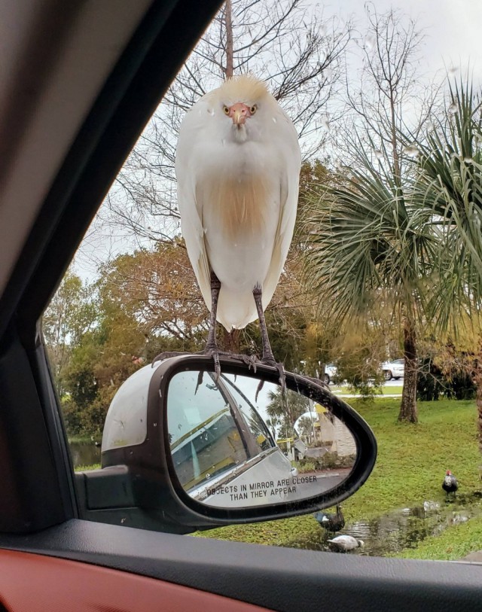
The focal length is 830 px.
The mirror glass — how long is it? (Unit: centimetres) -> 16.3
depth from camera for the black mirror housing
(Unit: centimetres) -> 75.2
Give me the range from the camera to the car side mirror. (Unit: centimetres) -> 73.6
What's the distance from my viewpoint to the mirror glass? (Unit: centimetres) -> 70.9
Whats the length of the black mirror housing
(Unit: centimetres) -> 27.1
